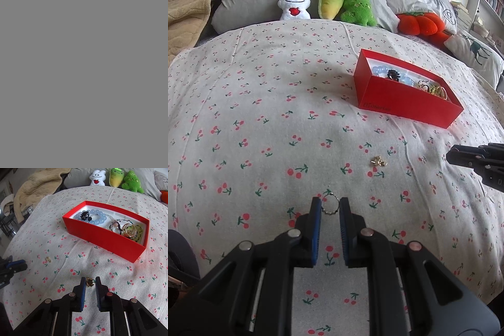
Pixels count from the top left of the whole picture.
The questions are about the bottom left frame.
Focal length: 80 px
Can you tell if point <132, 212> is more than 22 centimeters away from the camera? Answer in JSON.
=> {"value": false}
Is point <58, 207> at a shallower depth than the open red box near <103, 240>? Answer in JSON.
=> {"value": false}
